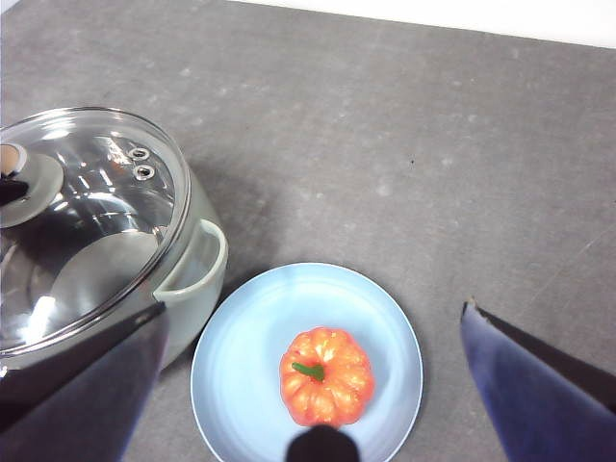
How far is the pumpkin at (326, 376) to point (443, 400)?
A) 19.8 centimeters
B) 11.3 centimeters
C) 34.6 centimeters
B
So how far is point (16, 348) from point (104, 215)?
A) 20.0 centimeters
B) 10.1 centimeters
A
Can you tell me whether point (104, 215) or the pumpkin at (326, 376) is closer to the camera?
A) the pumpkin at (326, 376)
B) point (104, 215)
A
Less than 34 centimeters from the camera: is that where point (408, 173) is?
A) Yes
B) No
B
